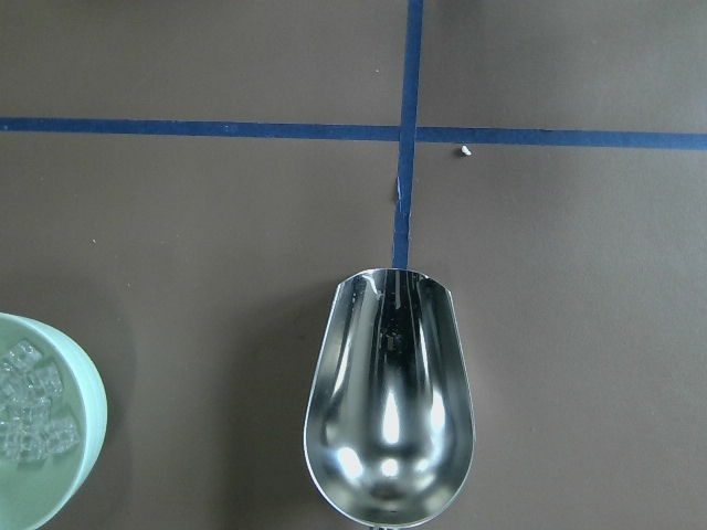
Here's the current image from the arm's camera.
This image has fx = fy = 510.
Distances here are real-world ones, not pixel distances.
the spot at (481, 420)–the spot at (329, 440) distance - 0.099 m
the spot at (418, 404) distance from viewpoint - 0.301 m
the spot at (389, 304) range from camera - 0.318 m
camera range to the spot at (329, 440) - 0.300 m
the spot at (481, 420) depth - 0.327 m
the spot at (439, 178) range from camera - 0.333 m
